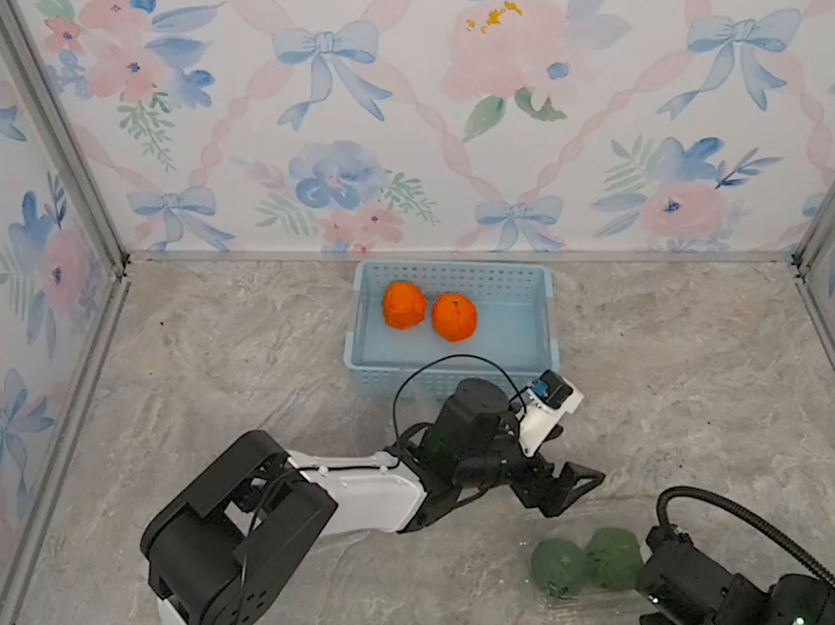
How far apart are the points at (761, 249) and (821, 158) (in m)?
0.201
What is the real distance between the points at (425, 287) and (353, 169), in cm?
21.7
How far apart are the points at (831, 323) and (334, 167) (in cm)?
85.9
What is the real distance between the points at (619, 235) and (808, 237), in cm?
31.6
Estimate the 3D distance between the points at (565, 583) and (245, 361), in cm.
56.3
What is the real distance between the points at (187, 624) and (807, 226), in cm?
114.5
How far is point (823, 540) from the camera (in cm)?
92.2
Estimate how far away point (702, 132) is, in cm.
107.1
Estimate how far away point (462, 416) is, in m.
0.716
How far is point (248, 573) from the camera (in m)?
0.505
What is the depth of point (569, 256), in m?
1.264
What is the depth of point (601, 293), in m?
1.188
